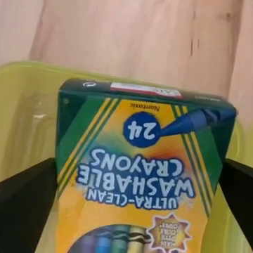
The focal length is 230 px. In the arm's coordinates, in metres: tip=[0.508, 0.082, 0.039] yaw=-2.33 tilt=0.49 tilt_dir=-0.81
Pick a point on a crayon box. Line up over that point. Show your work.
Crayon box: at (138, 178)
Going straight down, the gripper lands at: (141, 166)
Error right in the image ≈ -0.002 m
Error up in the image ≈ -0.005 m
Image right, in the arm's axes = (cos(yaw), sin(yaw)) = (cos(-2.33), sin(-2.33)) = (-0.688, -0.725)
Image up, in the arm's axes = (-sin(yaw), cos(yaw)) = (0.725, -0.688)
Move = error right * image right + error up * image up = -0.002 * (-0.688, -0.725) + (-0.005) * (0.725, -0.688) = (-0.002, 0.005) m
Target = tip + move = (0.508, 0.082) + (-0.002, 0.005) = (0.506, 0.087) m
Length of the move = sqrt((-0.002)^2 + 0.005^2) = 0.005 m
Lined up before the move (within 0.02 m)? 0.005 < 0.02, so yes
